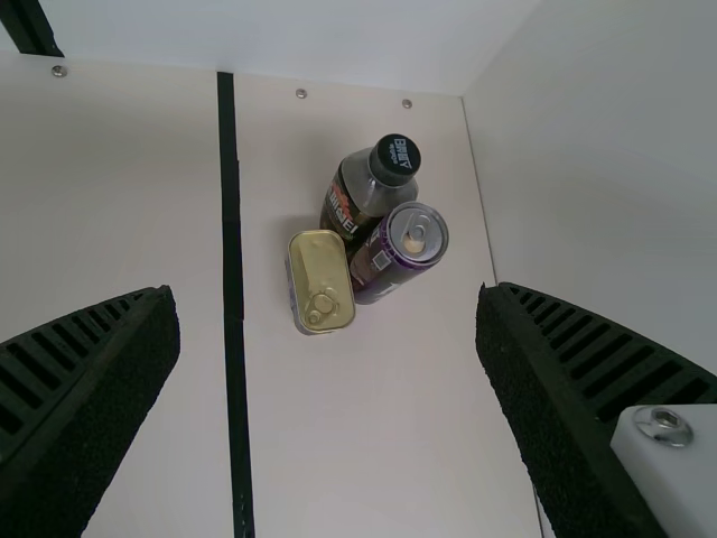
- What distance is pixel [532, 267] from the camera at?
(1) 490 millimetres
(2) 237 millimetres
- (1) 490 millimetres
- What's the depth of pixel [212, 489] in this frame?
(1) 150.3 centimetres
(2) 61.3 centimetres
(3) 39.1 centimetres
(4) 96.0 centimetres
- (3) 39.1 centimetres
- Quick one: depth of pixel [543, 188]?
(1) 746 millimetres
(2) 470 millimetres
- (2) 470 millimetres
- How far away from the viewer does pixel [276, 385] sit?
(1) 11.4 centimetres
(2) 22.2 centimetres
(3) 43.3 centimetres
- (3) 43.3 centimetres
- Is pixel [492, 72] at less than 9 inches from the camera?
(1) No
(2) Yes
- (1) No
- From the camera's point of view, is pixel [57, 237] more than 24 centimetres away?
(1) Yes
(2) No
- (1) Yes
